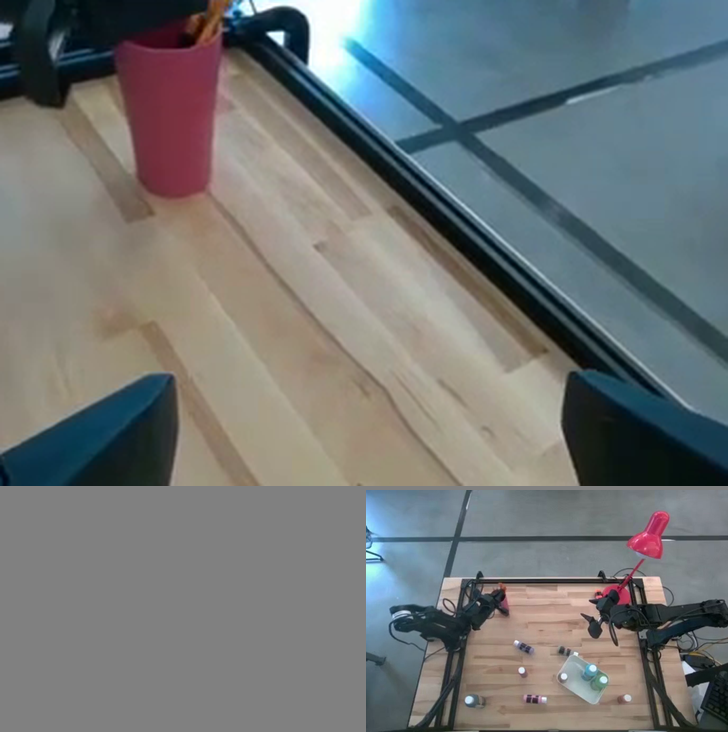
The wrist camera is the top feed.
Lateral shift needed to align the end effector with the pink cup seen at x=172, y=109?

11.6 centimetres to the left.

Along the direction of approach, how far does the pink cup seen at x=172, y=109 lie ahead of the tips?

About 39.4 centimetres.

